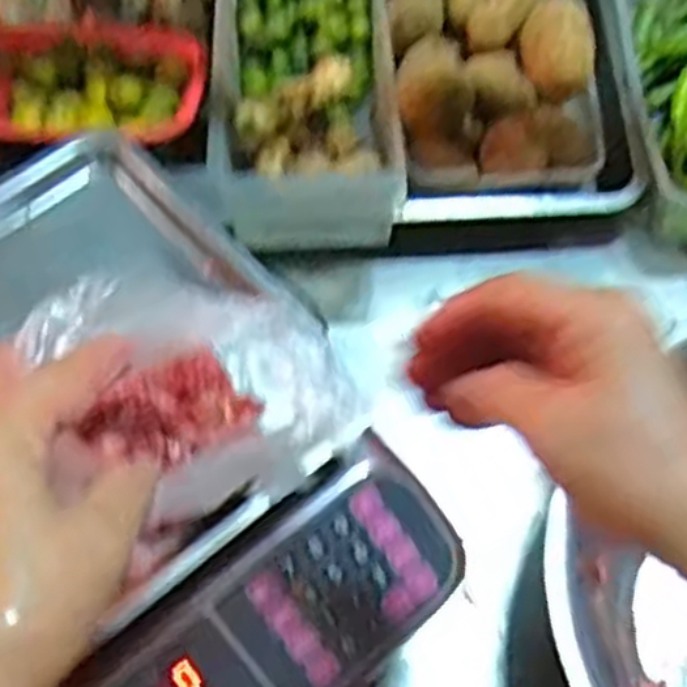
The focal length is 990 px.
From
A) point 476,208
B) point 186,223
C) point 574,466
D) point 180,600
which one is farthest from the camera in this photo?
point 476,208

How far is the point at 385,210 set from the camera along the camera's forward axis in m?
0.712

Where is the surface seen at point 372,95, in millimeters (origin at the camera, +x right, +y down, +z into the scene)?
(24, -195, 817)

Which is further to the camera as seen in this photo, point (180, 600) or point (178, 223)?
point (178, 223)

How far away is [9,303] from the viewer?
1.805 feet

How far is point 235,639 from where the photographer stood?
1.616 ft

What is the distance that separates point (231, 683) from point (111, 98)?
378 mm

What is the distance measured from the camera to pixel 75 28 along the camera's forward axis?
2.601 ft

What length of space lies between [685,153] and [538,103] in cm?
13.3

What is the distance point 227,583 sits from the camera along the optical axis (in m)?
0.495

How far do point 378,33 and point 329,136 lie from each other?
133 mm

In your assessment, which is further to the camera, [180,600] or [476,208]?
[476,208]

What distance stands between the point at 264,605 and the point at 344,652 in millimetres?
52

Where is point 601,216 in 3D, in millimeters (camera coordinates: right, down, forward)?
(196, -96, 761)

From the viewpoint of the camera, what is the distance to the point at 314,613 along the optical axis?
50.8cm

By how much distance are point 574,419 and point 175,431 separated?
0.648 feet

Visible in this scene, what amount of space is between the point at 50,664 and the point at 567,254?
60.4 cm

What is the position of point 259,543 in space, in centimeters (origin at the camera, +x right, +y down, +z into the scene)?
(-4.3, 10.3, 50.1)

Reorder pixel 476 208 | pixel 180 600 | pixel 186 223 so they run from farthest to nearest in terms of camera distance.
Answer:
pixel 476 208 → pixel 186 223 → pixel 180 600

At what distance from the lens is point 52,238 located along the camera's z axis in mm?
566

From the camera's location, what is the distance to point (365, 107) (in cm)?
82.2

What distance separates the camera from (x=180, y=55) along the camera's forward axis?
698mm
